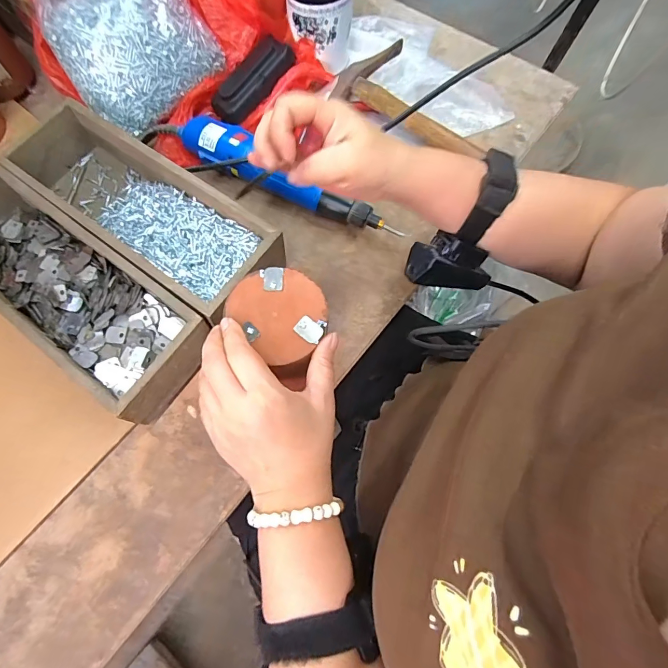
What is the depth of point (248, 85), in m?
0.457
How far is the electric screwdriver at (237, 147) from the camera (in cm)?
44.1
